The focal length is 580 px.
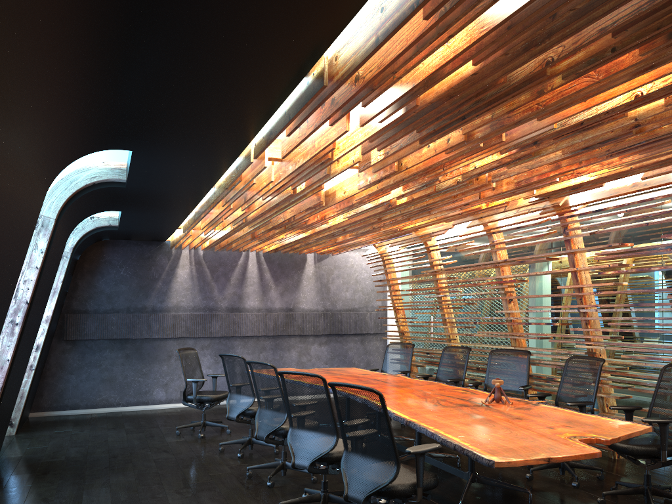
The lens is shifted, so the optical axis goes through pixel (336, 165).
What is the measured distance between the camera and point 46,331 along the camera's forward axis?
8545 mm

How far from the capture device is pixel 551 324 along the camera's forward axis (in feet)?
22.3

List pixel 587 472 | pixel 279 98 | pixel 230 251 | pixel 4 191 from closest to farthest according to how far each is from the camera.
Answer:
pixel 4 191 < pixel 279 98 < pixel 587 472 < pixel 230 251

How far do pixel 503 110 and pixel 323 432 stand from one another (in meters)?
2.87

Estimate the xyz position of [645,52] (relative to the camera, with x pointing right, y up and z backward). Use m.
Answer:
(1.59, 0.58, -2.96)

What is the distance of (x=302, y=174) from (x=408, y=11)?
116 inches

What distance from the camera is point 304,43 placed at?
3211 millimetres

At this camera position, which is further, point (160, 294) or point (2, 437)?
point (160, 294)

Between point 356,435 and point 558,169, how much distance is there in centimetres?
303

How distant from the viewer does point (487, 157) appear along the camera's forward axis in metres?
5.01

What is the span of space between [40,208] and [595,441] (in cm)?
444

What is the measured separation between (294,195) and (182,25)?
3.49 m

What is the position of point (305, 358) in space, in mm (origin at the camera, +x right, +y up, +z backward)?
(-611, -3865, -11526)

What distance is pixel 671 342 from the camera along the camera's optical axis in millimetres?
6503

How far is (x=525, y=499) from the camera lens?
4.97m

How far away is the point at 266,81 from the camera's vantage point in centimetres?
368

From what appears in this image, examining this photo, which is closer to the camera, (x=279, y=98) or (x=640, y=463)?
(x=279, y=98)

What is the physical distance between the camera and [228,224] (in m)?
8.14

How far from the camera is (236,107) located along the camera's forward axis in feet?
13.4

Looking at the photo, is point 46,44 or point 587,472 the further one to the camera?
point 587,472

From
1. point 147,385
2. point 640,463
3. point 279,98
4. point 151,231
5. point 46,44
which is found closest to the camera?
point 46,44

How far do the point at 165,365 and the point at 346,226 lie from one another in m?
4.78

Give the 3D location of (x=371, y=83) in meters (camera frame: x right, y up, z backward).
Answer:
(0.21, 0.49, -3.45)
